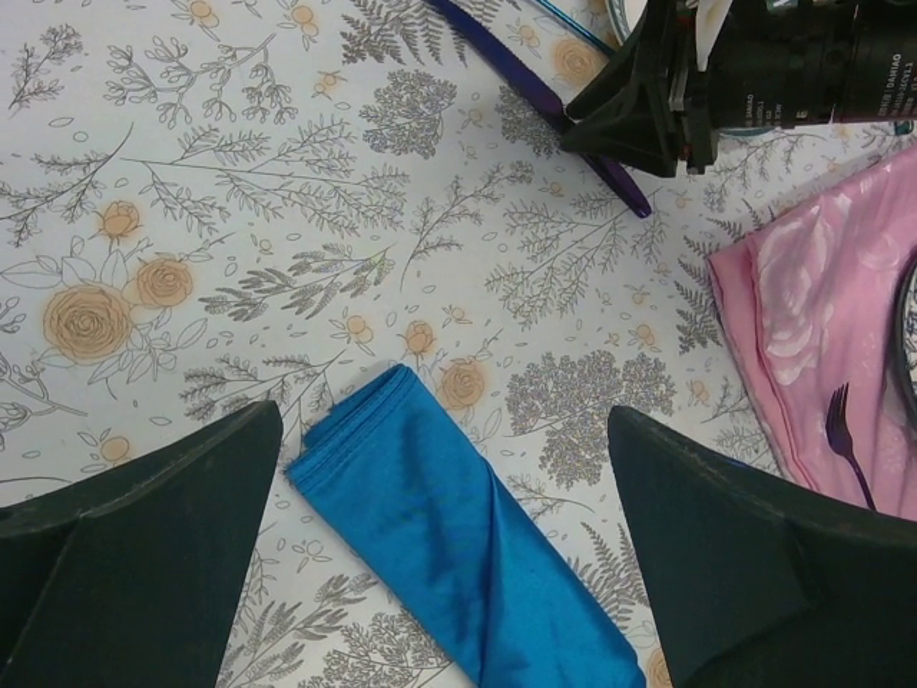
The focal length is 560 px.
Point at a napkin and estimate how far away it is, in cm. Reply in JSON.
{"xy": [390, 472], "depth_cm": 30.8}
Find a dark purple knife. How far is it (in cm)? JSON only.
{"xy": [520, 78], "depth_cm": 38.5}
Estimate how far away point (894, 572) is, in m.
0.055
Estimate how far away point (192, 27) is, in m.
0.317
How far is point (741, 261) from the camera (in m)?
0.412
